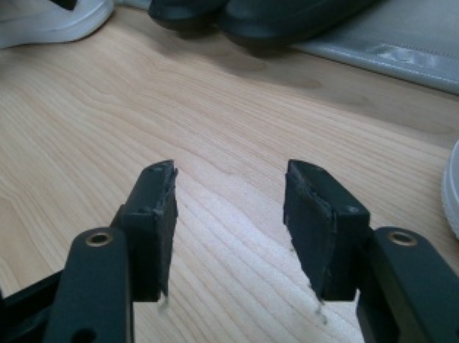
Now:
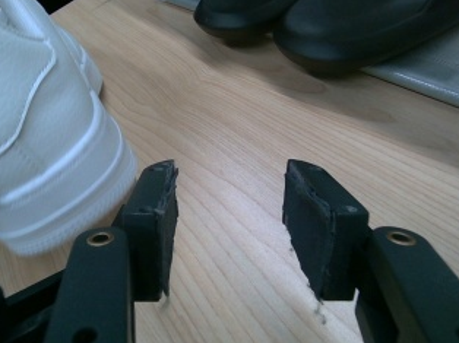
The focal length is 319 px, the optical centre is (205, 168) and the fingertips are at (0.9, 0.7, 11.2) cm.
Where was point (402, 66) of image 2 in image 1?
[326, 41]
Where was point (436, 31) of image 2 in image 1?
[349, 10]
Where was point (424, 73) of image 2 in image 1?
[343, 45]
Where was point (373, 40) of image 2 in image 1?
[297, 18]
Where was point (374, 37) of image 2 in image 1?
[298, 16]
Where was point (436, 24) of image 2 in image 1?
[348, 4]
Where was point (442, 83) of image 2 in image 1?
[357, 52]
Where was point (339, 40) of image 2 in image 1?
[271, 20]
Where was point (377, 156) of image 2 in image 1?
[308, 115]
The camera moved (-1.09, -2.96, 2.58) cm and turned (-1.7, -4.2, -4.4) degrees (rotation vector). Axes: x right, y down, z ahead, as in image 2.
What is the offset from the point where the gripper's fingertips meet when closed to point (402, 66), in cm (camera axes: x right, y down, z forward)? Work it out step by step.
Same point in image 1: (326, 41)
Lens distortion: small
Without the rotation = (326, 41) rotated by (1.7, 4.2, 4.4) degrees = (366, 37)
Shift in x = 366 - 402 = -36 px
Pixels from centre = 366 - 205 = 161 px
Depth = (focal length * move right - pixels from centre * move ahead) / shift = (319 * (-1.09) - 161 * 2.58) / (-36) = (-347.71 - 415.38) / (-36) = -763.09 / (-36) = 21.2 cm
Right of the camera ≈ 13.3 cm
Down from the camera ≈ -6.9 cm
Offset = (right, down, depth) - fingertips = (13.3, -6.9, 21.2) - (0.9, 0.7, 11.2) = (12.4, -7.6, 10.0) cm
Between the fingers? no
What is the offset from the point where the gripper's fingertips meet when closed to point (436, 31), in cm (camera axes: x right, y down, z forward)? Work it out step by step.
Same point in image 1: (349, 10)
Lens distortion: small
Without the rotation = (349, 10) rotated by (1.7, 4.2, 4.4) degrees = (394, 5)
Shift in x = 394 - 436 = -42 px
Pixels from centre = 394 - 205 = 189 px
Depth = (focal length * move right - pixels from centre * move ahead) / shift = (319 * (-1.09) - 189 * 2.58) / (-42) = (-347.71 - 487.62) / (-42) = -835.33 / (-42) = 19.9 cm
Right of the camera ≈ 14.6 cm
Down from the camera ≈ -8.7 cm
Offset = (right, down, depth) - fingertips = (14.6, -8.7, 19.9) - (0.9, 0.7, 11.2) = (13.7, -9.4, 8.7) cm
Between the fingers? no
